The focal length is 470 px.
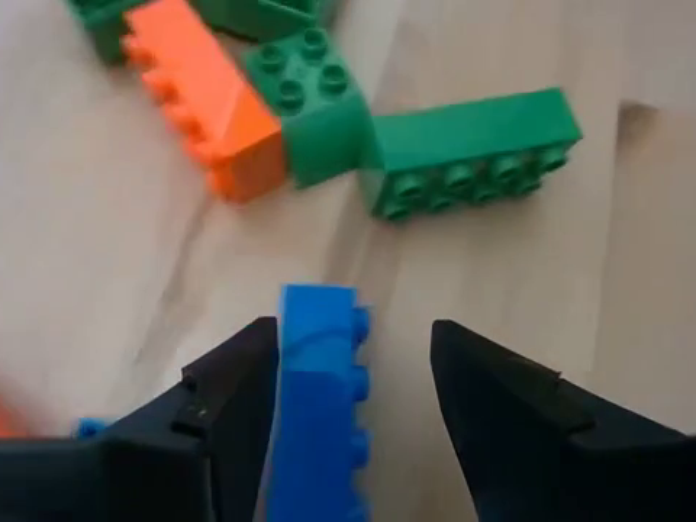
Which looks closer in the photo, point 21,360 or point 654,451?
point 654,451

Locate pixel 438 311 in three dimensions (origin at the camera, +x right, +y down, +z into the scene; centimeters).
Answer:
(3.0, 1.7, 15.9)

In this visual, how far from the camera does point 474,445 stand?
3.35 inches

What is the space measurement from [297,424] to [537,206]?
0.118 m

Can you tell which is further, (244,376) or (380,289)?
(380,289)

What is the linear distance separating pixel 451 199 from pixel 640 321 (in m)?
0.076

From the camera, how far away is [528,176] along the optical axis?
0.532 feet

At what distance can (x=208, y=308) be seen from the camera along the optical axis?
0.150 meters

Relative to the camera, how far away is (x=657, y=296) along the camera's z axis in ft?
0.559

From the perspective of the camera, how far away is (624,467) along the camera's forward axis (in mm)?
51

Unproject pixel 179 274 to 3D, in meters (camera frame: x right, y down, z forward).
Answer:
(-0.056, 0.005, 0.152)

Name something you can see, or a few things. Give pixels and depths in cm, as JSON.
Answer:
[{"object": "blue brick", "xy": [319, 399], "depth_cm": 11.6}]

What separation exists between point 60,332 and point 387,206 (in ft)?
0.371

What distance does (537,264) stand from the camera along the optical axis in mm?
169

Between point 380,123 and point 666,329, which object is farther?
point 666,329

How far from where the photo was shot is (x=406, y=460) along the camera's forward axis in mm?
142

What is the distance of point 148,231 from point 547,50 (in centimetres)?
17.6

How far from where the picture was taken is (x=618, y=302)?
16.8cm
